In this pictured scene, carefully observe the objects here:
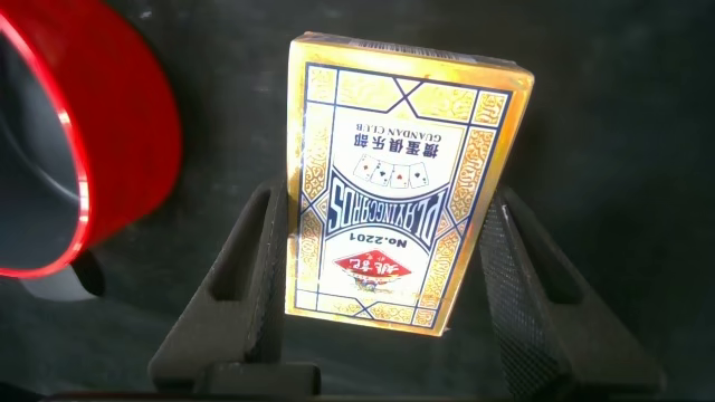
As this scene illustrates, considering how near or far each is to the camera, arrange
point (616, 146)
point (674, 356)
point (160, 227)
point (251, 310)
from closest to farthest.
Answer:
point (251, 310) → point (616, 146) → point (674, 356) → point (160, 227)

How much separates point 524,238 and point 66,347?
0.382 meters

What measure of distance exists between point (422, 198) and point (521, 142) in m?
0.075

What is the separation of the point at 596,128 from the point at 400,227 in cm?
9.8

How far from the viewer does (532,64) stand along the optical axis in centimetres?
14.7

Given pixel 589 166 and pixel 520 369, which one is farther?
pixel 589 166

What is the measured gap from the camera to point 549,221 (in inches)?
6.72

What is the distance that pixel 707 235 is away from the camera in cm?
15.5

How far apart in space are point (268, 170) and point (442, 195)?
0.372ft

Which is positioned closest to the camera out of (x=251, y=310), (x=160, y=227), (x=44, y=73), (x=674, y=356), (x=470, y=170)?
(x=251, y=310)

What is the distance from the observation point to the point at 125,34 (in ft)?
0.580

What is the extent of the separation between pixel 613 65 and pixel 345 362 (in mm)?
216

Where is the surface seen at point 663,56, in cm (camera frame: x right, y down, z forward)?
(11.6, -5.6, 13.5)

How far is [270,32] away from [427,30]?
7.2 cm

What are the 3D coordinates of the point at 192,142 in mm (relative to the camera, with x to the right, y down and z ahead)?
(-91, -35, 203)

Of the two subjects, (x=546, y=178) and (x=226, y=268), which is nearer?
(x=226, y=268)

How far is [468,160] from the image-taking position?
0.353 feet

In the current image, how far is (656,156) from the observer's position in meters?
0.148

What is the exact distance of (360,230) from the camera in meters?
0.124

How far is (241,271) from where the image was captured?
95mm

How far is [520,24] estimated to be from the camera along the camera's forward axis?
143 mm

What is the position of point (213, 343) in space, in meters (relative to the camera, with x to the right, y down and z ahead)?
(-0.029, 0.028, 0.074)

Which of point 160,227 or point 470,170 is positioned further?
point 160,227
